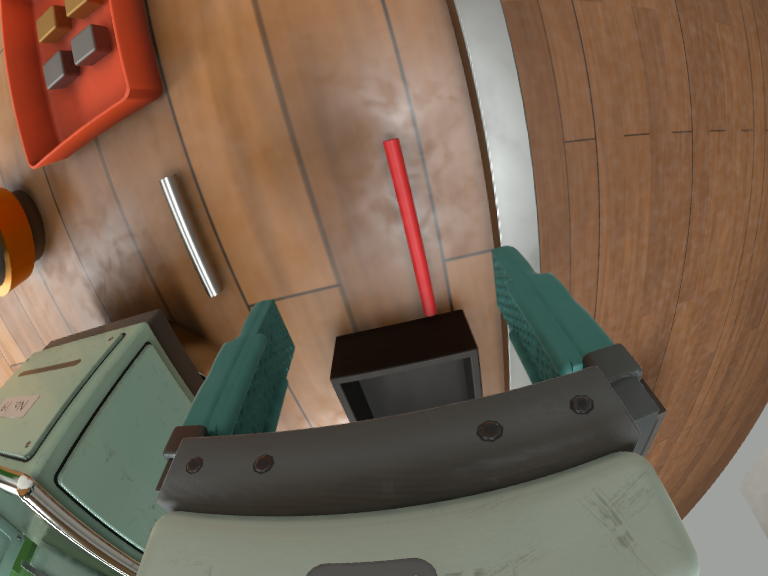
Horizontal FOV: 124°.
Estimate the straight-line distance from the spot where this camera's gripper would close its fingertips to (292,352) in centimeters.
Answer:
5.0

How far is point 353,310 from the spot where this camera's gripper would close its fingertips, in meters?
0.165

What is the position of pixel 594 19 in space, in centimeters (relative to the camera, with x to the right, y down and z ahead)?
(68.9, -87.9, 78.5)

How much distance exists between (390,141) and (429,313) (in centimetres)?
14.7

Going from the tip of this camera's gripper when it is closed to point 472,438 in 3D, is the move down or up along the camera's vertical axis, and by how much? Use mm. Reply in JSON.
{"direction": "down", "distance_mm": 20}

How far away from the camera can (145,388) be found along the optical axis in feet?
0.660

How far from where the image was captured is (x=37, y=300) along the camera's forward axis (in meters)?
0.302

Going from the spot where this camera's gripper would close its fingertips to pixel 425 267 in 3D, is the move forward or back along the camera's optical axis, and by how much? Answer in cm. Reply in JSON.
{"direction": "forward", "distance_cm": 13.2}

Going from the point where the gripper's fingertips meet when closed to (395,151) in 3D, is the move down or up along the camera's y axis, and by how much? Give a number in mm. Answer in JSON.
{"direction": "up", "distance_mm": 103}

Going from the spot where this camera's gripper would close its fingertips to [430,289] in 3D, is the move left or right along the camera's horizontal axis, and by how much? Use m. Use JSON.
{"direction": "right", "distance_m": 0.038}

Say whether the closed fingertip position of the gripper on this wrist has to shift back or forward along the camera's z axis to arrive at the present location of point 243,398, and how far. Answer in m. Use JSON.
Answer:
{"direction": "back", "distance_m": 0.052}

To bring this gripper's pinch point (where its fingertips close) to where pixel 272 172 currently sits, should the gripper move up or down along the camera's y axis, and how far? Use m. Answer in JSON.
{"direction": "up", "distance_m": 0.095}

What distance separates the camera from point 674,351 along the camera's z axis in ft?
4.774

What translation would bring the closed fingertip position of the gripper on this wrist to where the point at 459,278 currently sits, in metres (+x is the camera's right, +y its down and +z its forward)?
(0.064, -0.014, 0.149)

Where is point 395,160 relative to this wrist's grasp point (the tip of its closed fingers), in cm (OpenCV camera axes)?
(0.7, -9.7, 9.0)

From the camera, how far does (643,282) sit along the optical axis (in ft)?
4.098

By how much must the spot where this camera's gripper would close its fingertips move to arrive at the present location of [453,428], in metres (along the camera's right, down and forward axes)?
(0.011, 0.019, -0.094)

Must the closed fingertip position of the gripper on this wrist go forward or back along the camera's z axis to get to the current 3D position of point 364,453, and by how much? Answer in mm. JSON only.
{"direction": "back", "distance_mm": 94}
